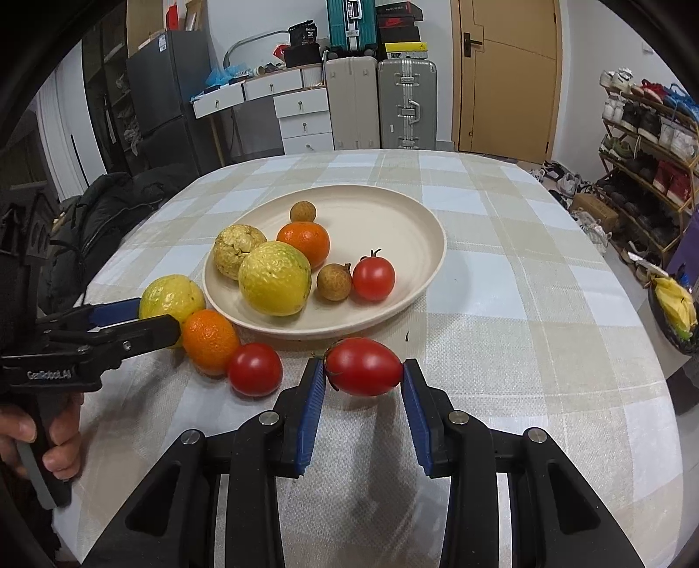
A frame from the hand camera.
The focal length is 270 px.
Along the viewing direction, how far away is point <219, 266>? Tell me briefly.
That's 19.5 cm.
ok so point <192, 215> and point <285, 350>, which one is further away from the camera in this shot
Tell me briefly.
The more distant is point <192, 215>.
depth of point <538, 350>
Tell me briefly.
Estimated at 15.7 cm.
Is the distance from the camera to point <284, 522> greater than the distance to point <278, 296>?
No
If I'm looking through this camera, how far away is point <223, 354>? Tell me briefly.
About 14.2 cm from the camera.
